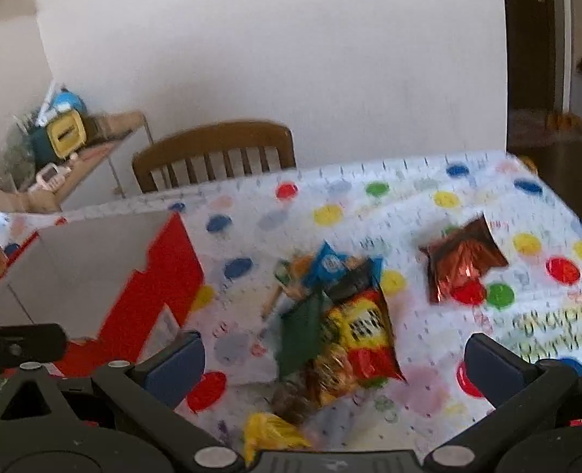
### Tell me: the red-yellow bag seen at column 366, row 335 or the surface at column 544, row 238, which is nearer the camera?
red-yellow bag seen at column 366, row 335

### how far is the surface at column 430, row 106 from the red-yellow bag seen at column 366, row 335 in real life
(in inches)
44.6

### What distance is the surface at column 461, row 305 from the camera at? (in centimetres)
39.0

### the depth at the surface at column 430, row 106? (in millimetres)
1246

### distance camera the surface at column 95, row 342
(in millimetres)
311

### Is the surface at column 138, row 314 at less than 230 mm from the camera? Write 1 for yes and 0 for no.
0

